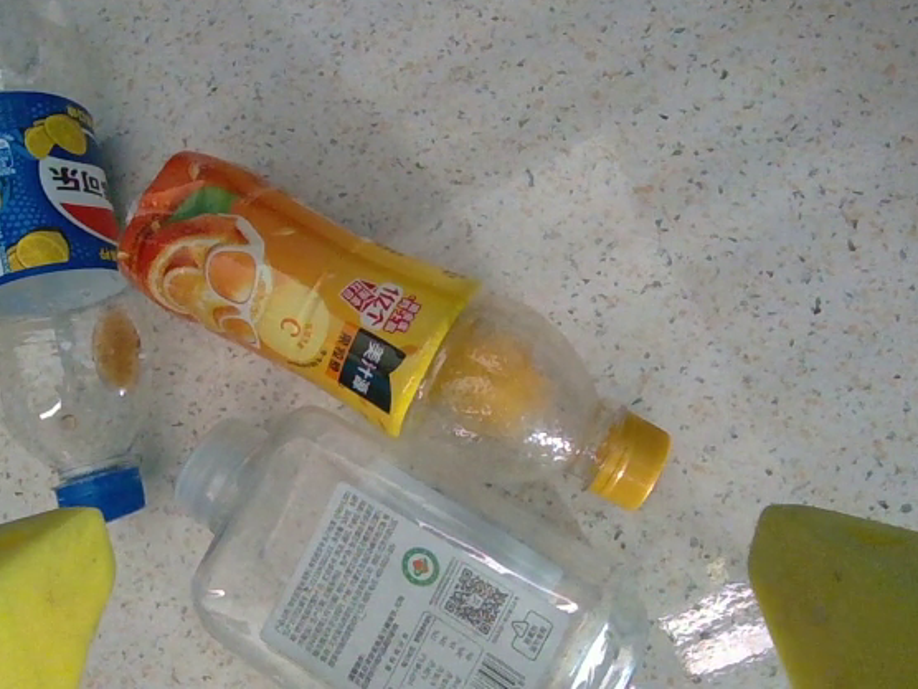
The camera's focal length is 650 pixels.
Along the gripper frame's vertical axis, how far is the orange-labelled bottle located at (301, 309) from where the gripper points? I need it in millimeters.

down by 27

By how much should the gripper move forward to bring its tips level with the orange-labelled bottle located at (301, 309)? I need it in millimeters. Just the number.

124

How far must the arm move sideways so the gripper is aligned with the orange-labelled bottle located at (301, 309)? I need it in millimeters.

left by 41

